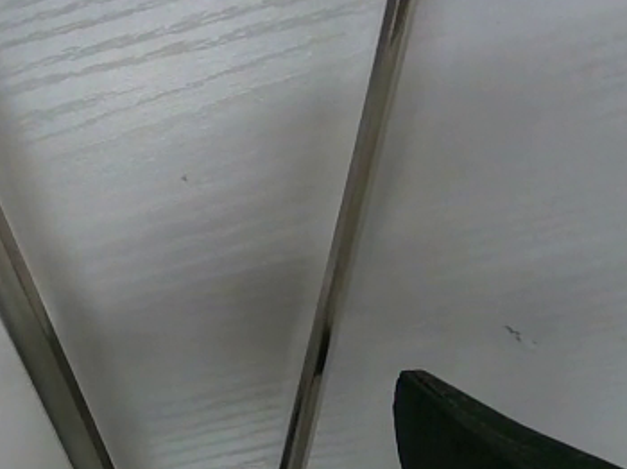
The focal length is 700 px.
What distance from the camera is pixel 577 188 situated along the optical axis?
0.166 m

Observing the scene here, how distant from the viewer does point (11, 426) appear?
0.175 m

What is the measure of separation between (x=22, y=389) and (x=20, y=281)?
0.097 feet

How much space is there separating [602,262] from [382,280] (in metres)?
0.049

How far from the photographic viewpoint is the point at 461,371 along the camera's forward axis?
174 millimetres

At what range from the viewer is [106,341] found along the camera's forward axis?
17.1 cm

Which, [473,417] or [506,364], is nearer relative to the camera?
[473,417]

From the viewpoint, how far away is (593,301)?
0.171 meters

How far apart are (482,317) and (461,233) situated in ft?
0.069

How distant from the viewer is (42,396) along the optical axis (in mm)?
173

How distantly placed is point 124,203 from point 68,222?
1.5 centimetres

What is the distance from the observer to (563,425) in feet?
0.580

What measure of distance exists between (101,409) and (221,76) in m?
0.089

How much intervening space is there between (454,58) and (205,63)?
2.12 inches

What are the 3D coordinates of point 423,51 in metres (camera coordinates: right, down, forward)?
(0.023, -0.039, 0.160)

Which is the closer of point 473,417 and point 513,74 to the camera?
point 473,417

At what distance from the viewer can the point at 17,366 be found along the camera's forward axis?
172mm

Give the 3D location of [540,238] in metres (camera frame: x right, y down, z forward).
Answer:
(0.050, 0.001, 0.168)

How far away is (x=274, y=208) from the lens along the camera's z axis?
16.5 centimetres

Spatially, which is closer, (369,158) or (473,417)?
(473,417)

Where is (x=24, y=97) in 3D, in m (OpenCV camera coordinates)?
(-0.067, -0.032, 0.159)
